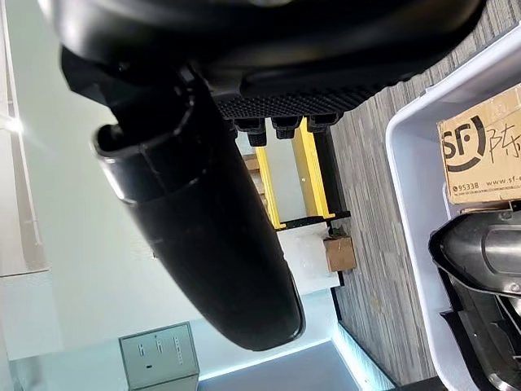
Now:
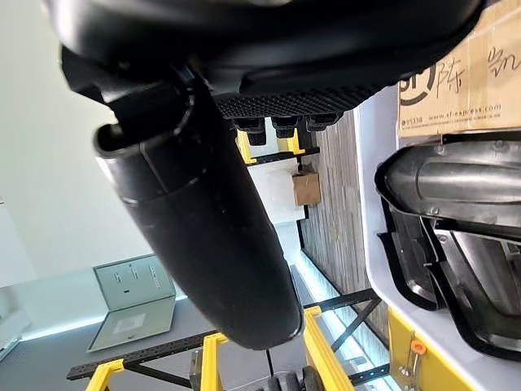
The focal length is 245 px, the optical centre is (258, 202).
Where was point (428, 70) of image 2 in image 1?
[476, 136]
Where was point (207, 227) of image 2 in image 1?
on the gripper
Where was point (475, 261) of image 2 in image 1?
out of view
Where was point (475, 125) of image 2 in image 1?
out of view
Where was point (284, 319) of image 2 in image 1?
on the gripper
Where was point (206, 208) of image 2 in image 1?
on the gripper
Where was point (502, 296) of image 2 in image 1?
out of view
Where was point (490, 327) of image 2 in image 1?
out of view
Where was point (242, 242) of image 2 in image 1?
on the gripper
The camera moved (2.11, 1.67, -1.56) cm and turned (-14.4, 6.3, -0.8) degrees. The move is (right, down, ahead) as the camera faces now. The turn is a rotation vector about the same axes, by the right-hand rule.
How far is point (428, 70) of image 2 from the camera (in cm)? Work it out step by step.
Same point in image 1: (476, 136)
Lens distortion: small
With the camera's turn undone = (476, 136) rotated by (14.4, -6.3, 0.8) degrees = (451, 76)
Parallax in x = 451 - 428 = 23 px
Pixels from centre = 451 - 258 = 193 px
Depth = (focal length * move right - pixels from centre * move ahead) / parallax = (245 * 2.11 - 193 * (-1.56)) / 23 = (516.95 - (-301.08)) / 23 = 818.03 / 23 = 35.6 cm
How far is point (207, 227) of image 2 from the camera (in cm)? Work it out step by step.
Same point in image 1: it moves with the camera, so can't triangulate
Depth by eye ~ 6.2 cm
